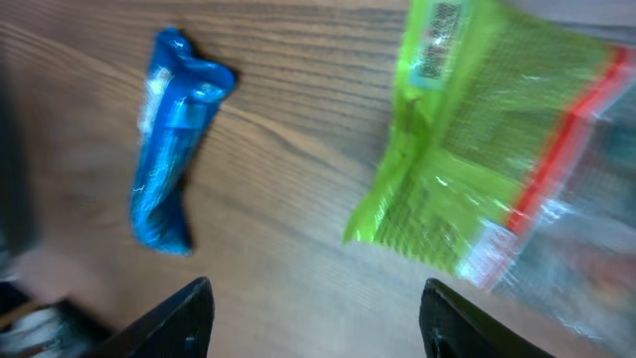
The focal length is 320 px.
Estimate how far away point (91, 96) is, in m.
0.284
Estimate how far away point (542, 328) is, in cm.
18.9
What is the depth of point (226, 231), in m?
0.272
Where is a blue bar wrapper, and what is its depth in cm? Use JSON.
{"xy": [189, 81], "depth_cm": 20.3}
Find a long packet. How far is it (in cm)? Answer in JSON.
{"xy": [544, 86], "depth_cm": 12.8}
